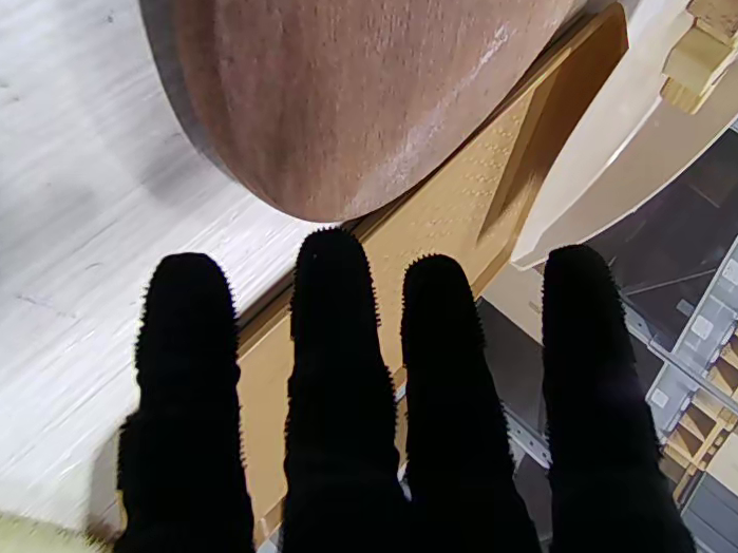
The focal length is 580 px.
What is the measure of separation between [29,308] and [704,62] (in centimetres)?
42.4

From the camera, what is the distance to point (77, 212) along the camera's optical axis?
0.13 meters

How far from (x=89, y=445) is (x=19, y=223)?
99 mm

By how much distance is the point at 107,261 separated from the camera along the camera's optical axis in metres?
0.15

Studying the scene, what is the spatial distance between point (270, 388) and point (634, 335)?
0.56 metres

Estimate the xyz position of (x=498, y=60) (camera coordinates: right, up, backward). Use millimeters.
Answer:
(53, 88, -232)

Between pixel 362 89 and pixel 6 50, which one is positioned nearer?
pixel 6 50

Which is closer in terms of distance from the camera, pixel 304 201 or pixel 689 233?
pixel 304 201

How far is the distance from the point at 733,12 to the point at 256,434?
386 mm

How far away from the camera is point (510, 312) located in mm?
715

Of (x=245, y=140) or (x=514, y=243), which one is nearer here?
(x=245, y=140)

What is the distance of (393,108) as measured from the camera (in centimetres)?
18.6

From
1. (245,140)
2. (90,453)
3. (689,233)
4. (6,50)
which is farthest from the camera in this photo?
(689,233)

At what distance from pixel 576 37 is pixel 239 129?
0.804ft

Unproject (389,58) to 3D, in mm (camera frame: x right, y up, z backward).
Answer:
(6, 63, -164)

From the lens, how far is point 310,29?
13.0cm

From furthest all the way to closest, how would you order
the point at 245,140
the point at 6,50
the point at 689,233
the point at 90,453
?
1. the point at 689,233
2. the point at 90,453
3. the point at 245,140
4. the point at 6,50

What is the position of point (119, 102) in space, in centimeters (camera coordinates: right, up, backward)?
(-5.4, 3.8, -12.4)

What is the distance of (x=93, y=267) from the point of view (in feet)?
0.48

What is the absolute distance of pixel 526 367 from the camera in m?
0.70

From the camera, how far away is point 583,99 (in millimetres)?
376

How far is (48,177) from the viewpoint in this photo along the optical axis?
121 mm
